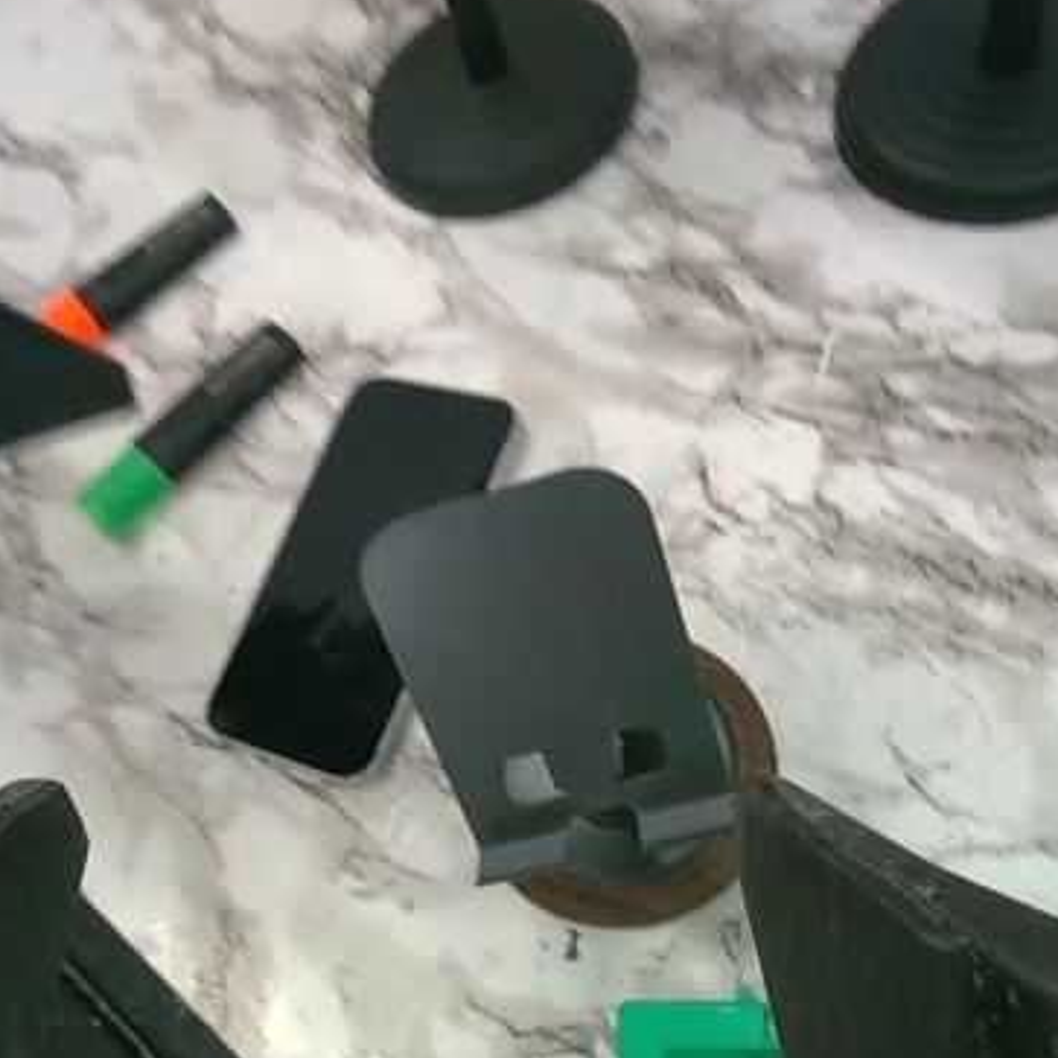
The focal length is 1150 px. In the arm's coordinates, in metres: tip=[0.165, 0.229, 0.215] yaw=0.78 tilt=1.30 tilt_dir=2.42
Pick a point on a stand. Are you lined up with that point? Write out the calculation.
Stand: at (555, 654)
Where the gripper would land if lowered straight down: (628, 1005)
Offset right in the image ≈ 0.002 m
Offset up in the image ≈ 0.068 m
Image right, in the arm's axes = (cos(yaw), sin(yaw)) = (cos(0.78), sin(0.78)) = (0.711, 0.703)
Image up, in the arm's axes = (-sin(yaw), cos(yaw)) = (-0.703, 0.711)
Move = offset right · image right + offset up · image up = 0.002 · (0.711, 0.703) + 0.068 · (-0.703, 0.711) = (-0.046, 0.050) m
New position = tip + move = (0.165, 0.229) + (-0.046, 0.050) = (0.119, 0.279) m
Distance to move = √((-0.046)² + 0.050²) = 0.068 m
Lined up (within 0.02 m)? 0.068 ≥ 0.02, so no
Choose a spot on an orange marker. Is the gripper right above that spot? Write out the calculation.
Orange marker: at (132, 263)
Where the gripper would land if lowered straight down: (628, 1005)
Offset right in the image ≈ -0.183 m
Offset up in the image ≈ 0.310 m
Image right, in the arm's axes = (cos(yaw), sin(yaw)) = (cos(0.78), sin(0.78)) = (0.711, 0.703)
Image up, in the arm's axes = (-sin(yaw), cos(yaw)) = (-0.703, 0.711)
Move = offset right · image right + offset up · image up = -0.183 · (0.711, 0.703) + 0.310 · (-0.703, 0.711) = (-0.348, 0.092) m
New position = tip + move = (0.165, 0.229) + (-0.348, 0.092) = (-0.183, 0.321) m
Distance to move = √((-0.348)² + 0.092²) = 0.360 m
Lined up (within 0.02 m)? 0.360 ≥ 0.02, so no
